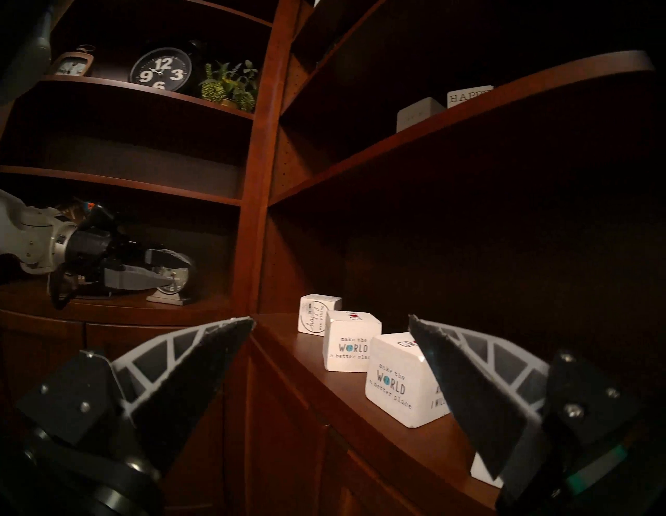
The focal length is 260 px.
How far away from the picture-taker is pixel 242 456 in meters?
0.612

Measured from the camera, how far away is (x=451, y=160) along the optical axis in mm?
283

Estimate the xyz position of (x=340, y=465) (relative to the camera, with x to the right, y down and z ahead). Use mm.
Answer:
(12, 232, 247)

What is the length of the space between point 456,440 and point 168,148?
104.8cm

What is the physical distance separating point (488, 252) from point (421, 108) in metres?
0.283

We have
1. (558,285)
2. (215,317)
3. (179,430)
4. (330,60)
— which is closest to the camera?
(179,430)

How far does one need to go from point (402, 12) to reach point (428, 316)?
557 millimetres

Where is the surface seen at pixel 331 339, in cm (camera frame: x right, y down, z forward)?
(0.3, 12.3, 36.0)

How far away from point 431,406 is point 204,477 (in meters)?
0.777

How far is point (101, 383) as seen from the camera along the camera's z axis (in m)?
0.043

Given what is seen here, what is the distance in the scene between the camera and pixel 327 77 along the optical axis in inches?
19.54

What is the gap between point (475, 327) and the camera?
43.9cm

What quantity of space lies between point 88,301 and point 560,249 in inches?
37.90

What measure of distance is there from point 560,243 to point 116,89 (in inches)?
39.84

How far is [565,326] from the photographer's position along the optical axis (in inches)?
12.24

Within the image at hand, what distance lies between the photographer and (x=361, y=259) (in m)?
0.751

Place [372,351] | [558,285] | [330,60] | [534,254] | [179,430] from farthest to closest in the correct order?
[330,60] > [534,254] > [558,285] > [372,351] > [179,430]

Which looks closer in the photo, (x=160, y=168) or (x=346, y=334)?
(x=346, y=334)

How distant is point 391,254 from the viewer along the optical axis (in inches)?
25.59

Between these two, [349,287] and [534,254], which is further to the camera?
[349,287]

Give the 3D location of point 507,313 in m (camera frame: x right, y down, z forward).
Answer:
(0.299, 0.101, 0.392)

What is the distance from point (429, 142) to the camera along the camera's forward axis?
25.0 centimetres

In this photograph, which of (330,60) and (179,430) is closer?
(179,430)
